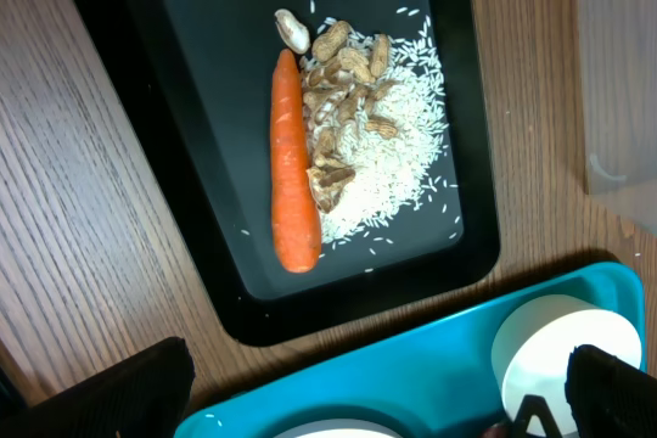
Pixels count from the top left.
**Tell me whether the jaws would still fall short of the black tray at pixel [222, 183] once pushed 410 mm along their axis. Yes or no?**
No

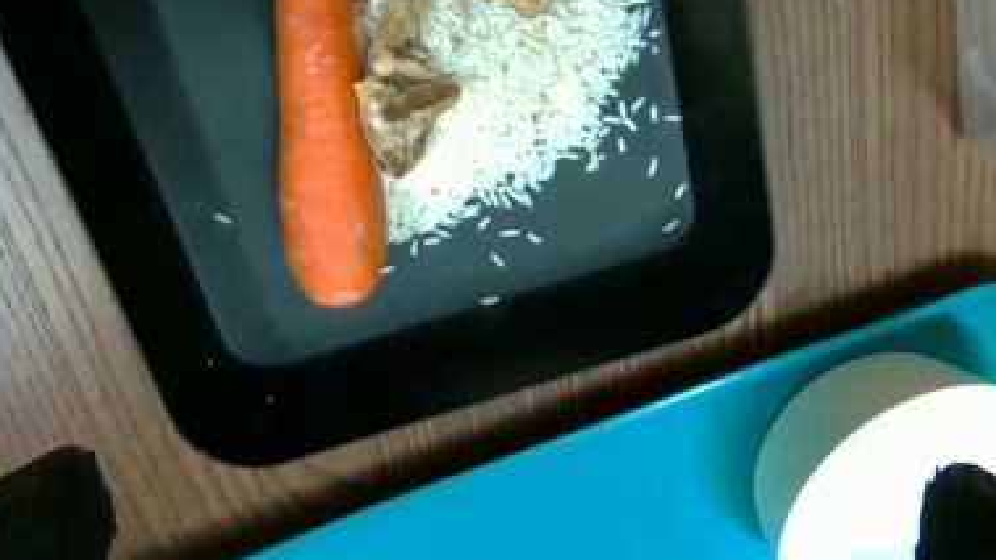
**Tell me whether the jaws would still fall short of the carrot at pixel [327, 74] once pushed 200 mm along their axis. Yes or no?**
No

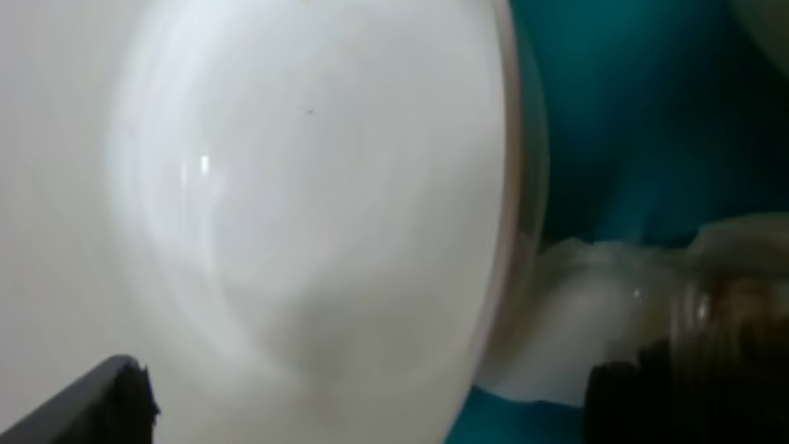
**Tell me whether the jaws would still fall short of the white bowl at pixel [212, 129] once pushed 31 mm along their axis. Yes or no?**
Yes

